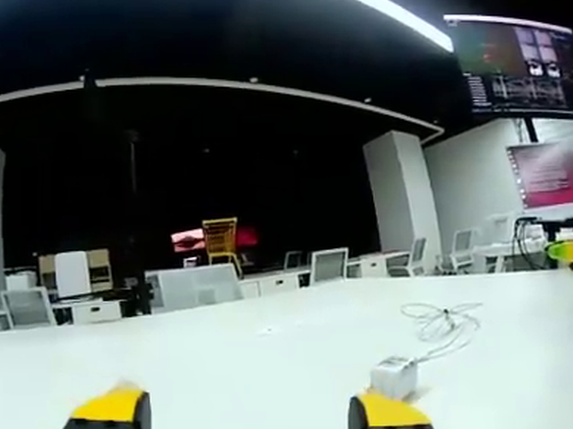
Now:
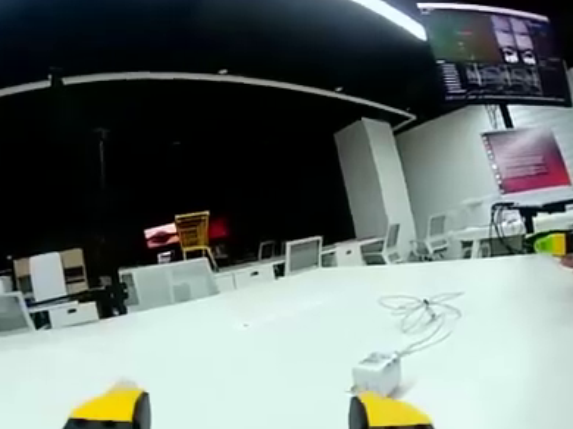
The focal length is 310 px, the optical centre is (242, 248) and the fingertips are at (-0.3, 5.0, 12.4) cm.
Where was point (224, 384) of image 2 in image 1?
[240, 382]
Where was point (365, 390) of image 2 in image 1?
[380, 390]
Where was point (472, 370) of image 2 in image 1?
[487, 377]
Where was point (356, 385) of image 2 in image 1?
[372, 387]
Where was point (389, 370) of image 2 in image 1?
[406, 374]
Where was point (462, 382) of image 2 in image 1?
[476, 388]
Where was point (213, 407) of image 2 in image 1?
[227, 404]
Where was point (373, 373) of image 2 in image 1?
[390, 376]
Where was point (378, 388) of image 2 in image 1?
[393, 392]
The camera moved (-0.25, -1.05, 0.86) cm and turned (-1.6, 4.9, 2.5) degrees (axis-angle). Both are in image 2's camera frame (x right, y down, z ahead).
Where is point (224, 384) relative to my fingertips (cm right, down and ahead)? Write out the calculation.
In image 1: (240, 382)
Lens distortion: too large to triangulate
Depth by eye ~ 35.7 cm
Right of the camera ~ -2.3 cm
Down from the camera ~ 16.7 cm
Offset = (right, down, depth) - fingertips = (-2.3, 16.7, 35.7) - (-0.3, 5.0, 12.4) = (-2.0, 11.7, 23.3) cm
Between the fingers? no
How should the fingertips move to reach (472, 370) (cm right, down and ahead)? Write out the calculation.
In image 1: (487, 377)
Lens distortion: too large to triangulate
Depth by eye ~ 22.6 cm
Right of the camera ~ 22.6 cm
Down from the camera ~ 12.1 cm
Offset = (right, down, depth) - fingertips = (22.6, 12.1, 22.6) - (-0.3, 5.0, 12.4) = (22.9, 7.1, 10.2) cm
Between the fingers? no
